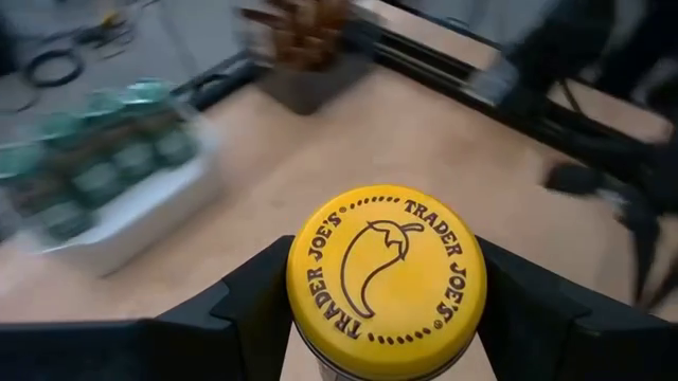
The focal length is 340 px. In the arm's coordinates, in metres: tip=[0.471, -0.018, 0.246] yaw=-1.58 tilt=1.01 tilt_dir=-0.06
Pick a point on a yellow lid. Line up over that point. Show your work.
Yellow lid: at (387, 277)
Going straight down, the gripper lands at: (373, 253)
Gap right in the image ≈ -0.002 m
Gap up in the image ≈ -0.020 m
Image right, in the arm's axes = (cos(yaw), sin(yaw)) = (cos(-1.58), sin(-1.58)) = (-0.009, -1.000)
Image up, in the arm's axes = (-sin(yaw), cos(yaw)) = (1.000, -0.009)
Move = gap right × image right + gap up × image up = -0.002 × (-0.009, -1.000) + (-0.020) × (1.000, -0.009) = (-0.020, 0.002) m
New position = tip + move = (0.471, -0.018) + (-0.020, 0.002) = (0.451, -0.016) m
Distance to move = √((-0.020)² + 0.002²) = 0.02010 m
Already lined up (within 0.02 m)? 0.02010 ≥ 0.02, so no
